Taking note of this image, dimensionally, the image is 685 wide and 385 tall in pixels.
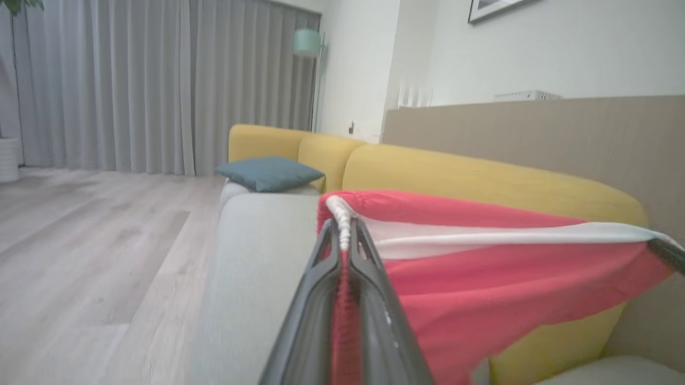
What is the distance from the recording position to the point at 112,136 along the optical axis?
2763 millimetres

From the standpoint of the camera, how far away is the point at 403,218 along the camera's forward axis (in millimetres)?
136

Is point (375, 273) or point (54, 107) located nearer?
point (375, 273)

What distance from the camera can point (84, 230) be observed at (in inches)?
56.08

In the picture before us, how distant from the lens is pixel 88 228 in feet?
4.77

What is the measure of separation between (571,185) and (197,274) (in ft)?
4.45

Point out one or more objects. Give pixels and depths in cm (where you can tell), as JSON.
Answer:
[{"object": "garment", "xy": [508, 289]}, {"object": "wooden floor", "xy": [80, 240], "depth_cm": 131.8}, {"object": "teal cushion", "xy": [268, 173], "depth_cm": 144.3}]

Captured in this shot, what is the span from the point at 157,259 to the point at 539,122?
1.67m

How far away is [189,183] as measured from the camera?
274.6cm

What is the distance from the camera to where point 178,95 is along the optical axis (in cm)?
285.5

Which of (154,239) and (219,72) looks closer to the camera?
(154,239)

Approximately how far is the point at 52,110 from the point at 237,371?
12.165ft

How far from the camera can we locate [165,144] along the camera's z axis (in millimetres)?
2930

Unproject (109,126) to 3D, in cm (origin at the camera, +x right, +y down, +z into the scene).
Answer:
(-252.1, -84.7, 273.3)

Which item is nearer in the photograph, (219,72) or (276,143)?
(276,143)

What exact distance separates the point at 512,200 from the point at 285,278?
0.53 m

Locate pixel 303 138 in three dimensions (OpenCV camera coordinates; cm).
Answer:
(-37.8, -63.5, 250.6)

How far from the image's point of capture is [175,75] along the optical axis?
279.6 centimetres
